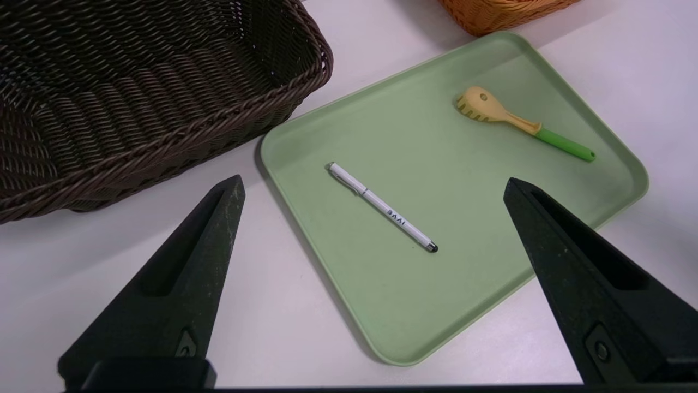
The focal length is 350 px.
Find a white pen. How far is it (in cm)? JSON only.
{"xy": [382, 207], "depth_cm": 35.8}
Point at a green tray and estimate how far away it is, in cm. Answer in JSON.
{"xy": [491, 229], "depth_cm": 36.8}
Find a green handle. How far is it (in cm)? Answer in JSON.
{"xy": [566, 145], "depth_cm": 40.8}
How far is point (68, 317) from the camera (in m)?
0.299
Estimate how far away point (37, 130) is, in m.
0.341
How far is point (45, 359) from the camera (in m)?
0.286
